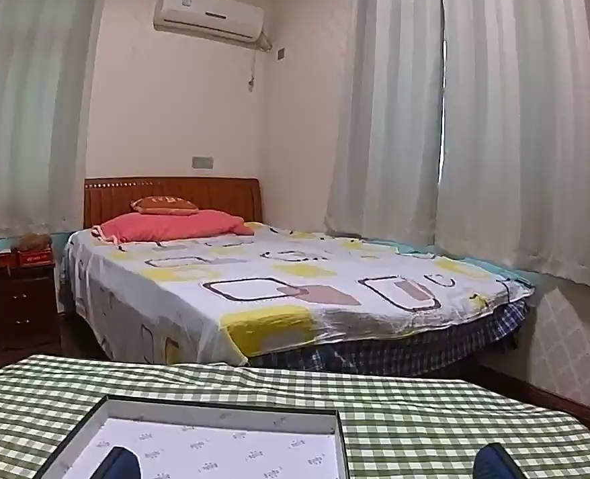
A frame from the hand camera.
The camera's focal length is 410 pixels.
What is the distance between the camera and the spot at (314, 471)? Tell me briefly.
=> 0.42 meters from the camera.
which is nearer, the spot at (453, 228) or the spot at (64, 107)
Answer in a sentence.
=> The spot at (453, 228) is nearer.
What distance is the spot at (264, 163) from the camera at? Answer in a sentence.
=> The depth is 3.27 meters.
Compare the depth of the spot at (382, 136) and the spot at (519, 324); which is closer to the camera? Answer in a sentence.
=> The spot at (519, 324) is the nearer one.
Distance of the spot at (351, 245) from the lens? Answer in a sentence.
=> I'd estimate 2.20 meters.
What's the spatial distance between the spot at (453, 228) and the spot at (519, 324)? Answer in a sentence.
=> That's roughly 0.58 meters.
